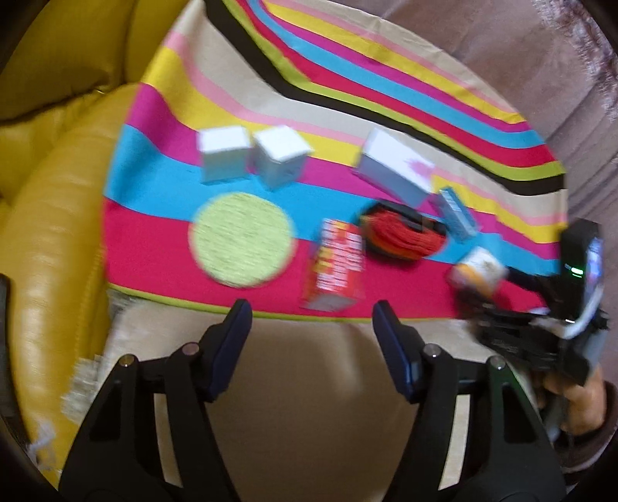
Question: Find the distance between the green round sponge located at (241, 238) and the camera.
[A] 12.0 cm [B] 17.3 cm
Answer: [B]

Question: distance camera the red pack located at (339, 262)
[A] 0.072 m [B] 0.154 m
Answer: [B]

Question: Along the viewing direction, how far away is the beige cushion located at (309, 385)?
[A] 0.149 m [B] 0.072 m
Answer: [A]

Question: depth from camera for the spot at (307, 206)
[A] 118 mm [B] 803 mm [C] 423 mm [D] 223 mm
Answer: [D]

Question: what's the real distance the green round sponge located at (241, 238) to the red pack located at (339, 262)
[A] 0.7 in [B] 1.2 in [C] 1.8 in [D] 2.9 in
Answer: [D]

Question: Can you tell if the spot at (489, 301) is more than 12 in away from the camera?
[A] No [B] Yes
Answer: [A]

